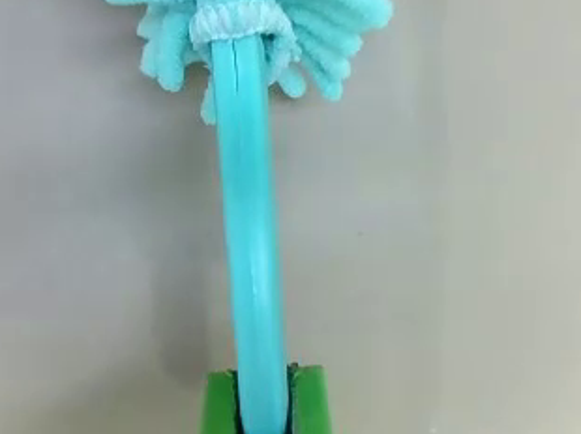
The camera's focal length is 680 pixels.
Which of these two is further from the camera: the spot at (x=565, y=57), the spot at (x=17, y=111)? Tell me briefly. Farther: the spot at (x=565, y=57)
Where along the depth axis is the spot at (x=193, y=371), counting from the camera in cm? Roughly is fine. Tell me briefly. Its depth is about 21 centimeters.
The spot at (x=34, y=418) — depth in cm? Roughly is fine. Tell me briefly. Close to 20 centimeters.
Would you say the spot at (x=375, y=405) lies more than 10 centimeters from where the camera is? yes
